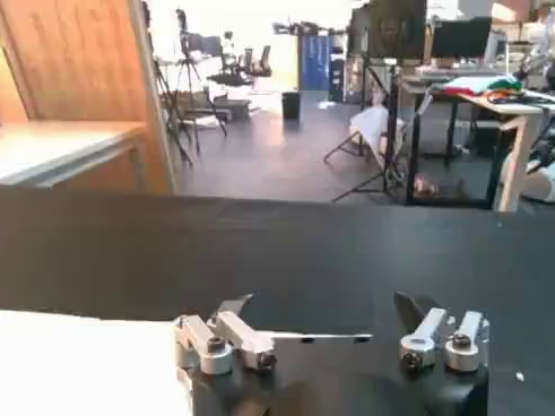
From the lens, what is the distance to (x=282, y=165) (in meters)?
3.430

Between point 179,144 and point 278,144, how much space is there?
1.078 m

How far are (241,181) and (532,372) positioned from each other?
2.884m

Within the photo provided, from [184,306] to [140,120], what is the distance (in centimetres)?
129.0

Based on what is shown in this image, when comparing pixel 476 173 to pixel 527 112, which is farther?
pixel 476 173

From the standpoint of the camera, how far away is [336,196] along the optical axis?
2677mm

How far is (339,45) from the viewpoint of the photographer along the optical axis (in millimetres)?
6773

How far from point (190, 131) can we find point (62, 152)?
3692 mm

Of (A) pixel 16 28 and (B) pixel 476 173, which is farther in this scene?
(B) pixel 476 173

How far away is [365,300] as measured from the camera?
1.205 ft

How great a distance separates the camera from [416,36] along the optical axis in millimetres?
1895

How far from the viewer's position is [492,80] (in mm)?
1553

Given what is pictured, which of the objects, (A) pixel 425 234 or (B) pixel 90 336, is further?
(A) pixel 425 234

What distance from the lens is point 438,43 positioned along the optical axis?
3496 mm

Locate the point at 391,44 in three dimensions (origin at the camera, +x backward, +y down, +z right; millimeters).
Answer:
(-1997, -905, 634)

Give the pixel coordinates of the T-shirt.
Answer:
[318,337]

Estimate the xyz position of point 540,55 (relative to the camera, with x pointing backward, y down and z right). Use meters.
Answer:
(-2.470, -1.090, 1.885)

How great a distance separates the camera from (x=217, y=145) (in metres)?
4.197
